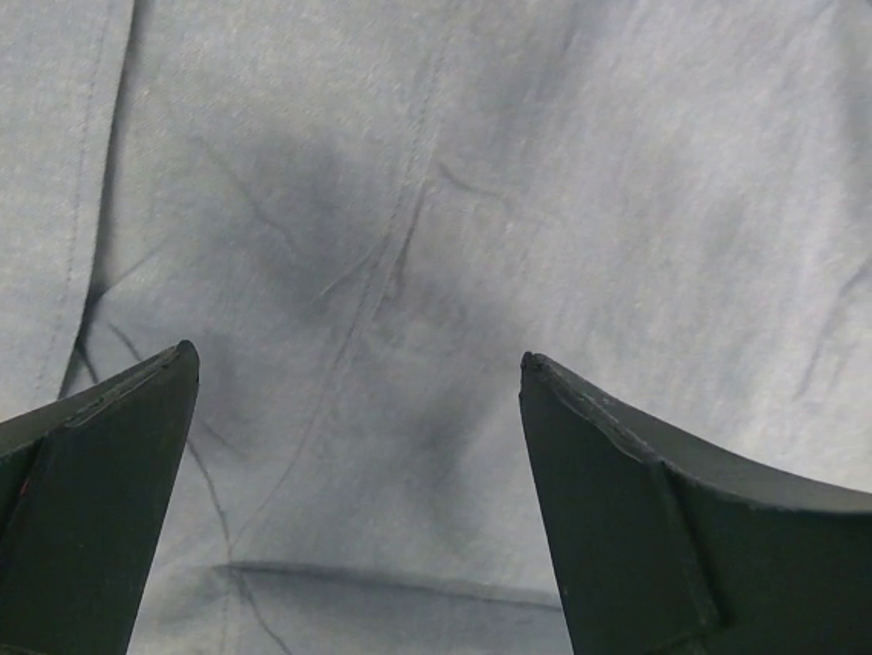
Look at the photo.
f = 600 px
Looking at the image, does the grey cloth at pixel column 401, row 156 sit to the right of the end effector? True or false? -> true
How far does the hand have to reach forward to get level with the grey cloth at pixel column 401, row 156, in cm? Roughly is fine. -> 8
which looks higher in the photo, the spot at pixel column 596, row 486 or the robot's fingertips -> the robot's fingertips
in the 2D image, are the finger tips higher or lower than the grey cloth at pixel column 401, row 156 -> lower
